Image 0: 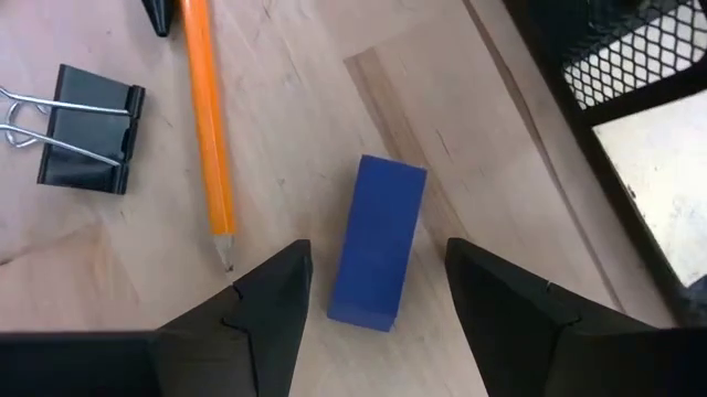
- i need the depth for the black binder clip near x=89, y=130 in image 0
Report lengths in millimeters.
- 98 millimeters
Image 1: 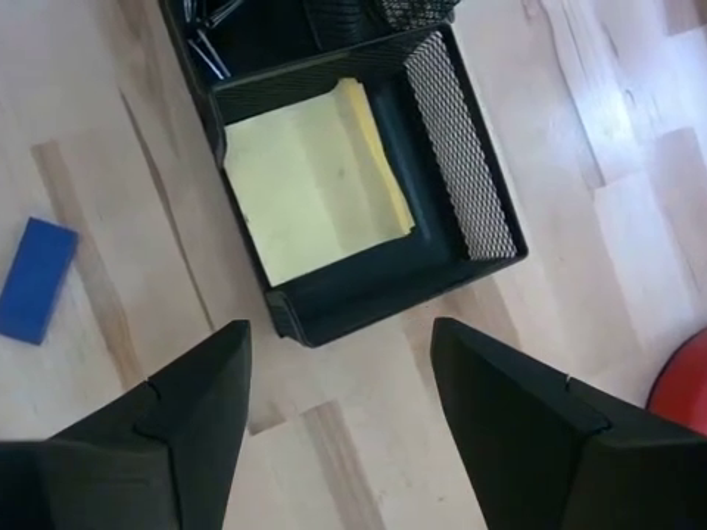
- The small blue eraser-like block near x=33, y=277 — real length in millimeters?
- 50 millimeters
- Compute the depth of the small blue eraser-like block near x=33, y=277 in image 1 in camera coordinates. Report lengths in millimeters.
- 196 millimeters
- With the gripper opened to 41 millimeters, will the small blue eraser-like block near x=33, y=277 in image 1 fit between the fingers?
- Yes
